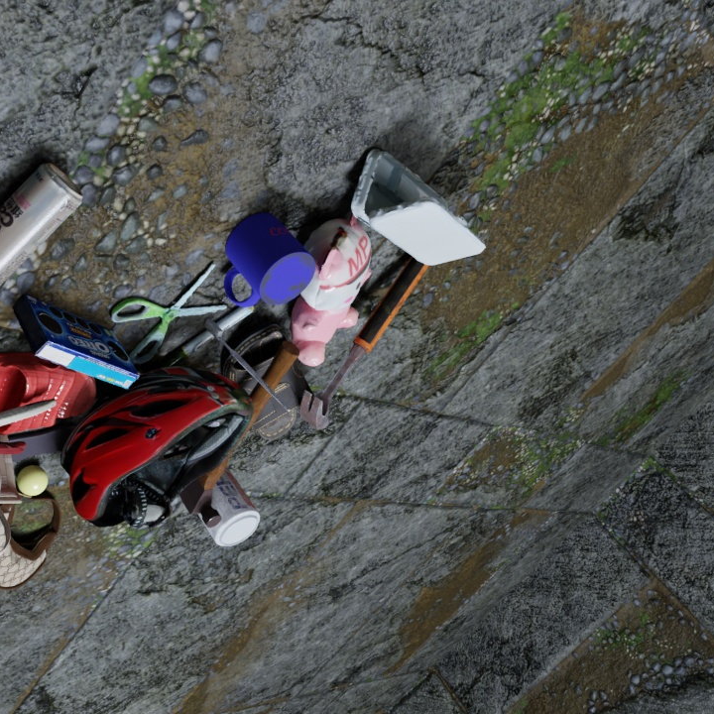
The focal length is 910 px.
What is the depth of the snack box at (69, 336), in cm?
104.4
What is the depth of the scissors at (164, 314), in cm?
115.0
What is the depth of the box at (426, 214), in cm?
117.8
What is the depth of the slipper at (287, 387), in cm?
132.7
